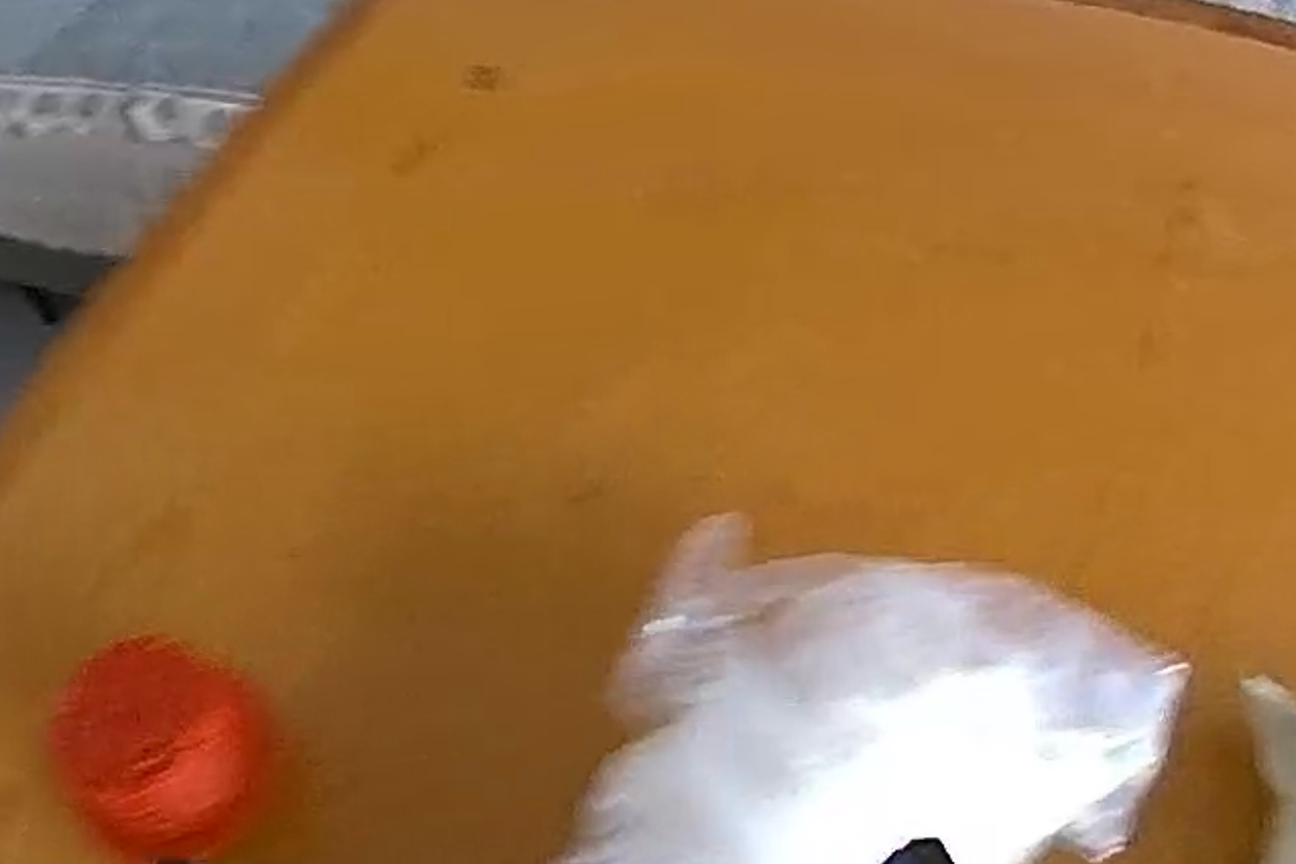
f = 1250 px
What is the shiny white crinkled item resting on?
The brown wooden surface
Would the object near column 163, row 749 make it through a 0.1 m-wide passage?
yep
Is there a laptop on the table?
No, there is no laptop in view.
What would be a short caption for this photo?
Blurry close-up of a wooden tabletop
